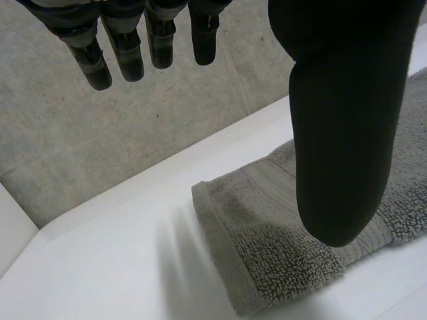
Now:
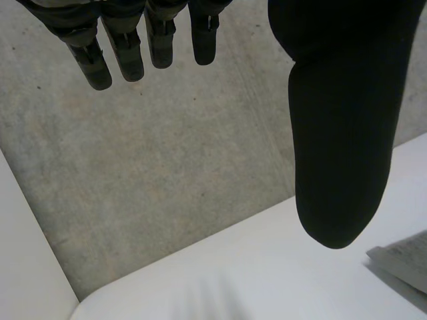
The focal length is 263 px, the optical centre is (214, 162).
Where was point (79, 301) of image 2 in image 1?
[39, 229]
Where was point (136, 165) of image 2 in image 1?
[80, 85]
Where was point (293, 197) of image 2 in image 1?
[250, 114]
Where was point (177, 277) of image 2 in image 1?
[135, 195]
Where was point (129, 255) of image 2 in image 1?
[86, 181]
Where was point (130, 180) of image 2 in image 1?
[76, 102]
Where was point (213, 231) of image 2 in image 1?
[172, 153]
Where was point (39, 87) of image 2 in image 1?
out of view
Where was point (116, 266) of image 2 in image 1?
[74, 193]
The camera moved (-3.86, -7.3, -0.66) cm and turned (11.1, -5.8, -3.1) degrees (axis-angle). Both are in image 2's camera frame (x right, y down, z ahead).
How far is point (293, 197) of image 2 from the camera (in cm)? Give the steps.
Match in image 1: (250, 114)
Lens distortion: small
Without the rotation = (250, 114) rotated by (-11.1, 5.8, 3.1) degrees = (278, 168)
Parallax in y = 168 - 197 = -29 px
Pixels from centre = 168 - 162 = 6 px
Depth = (focal length · move down - pixels from centre · move ahead) / parallax = (263 · (-7.3) - 6 · (-0.66)) / (-29) = (-1919.9 - (-3.96)) / (-29) = -1915.94 / (-29) = 66.1 cm
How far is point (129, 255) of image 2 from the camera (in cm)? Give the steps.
Match in image 1: (86, 181)
Lens distortion: small
Without the rotation = (86, 181) rotated by (-11.1, 5.8, 3.1) degrees = (112, 225)
Parallax in y = 225 - 255 = -30 px
Pixels from centre = 225 - 162 = 63 px
Depth = (focal length · move down - pixels from centre · move ahead) / parallax = (263 · (-7.3) - 63 · (-0.66)) / (-30) = (-1919.9 - (-41.58)) / (-30) = -1878.32 / (-30) = 62.6 cm
